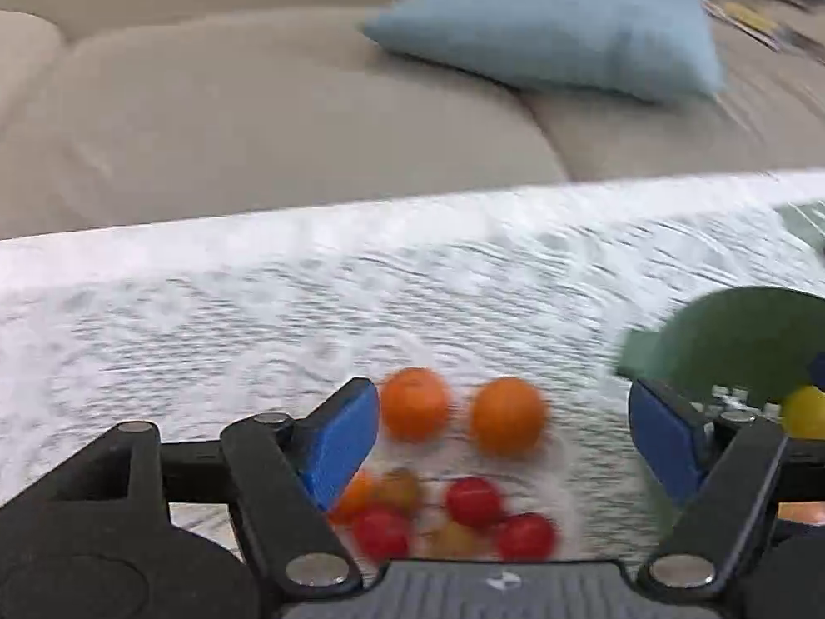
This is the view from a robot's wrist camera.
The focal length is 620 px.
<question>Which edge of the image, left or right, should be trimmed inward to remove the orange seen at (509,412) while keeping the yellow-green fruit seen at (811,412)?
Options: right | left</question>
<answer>left</answer>
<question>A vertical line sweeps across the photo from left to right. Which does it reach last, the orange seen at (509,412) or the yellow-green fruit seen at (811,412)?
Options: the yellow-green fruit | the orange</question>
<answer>the yellow-green fruit</answer>
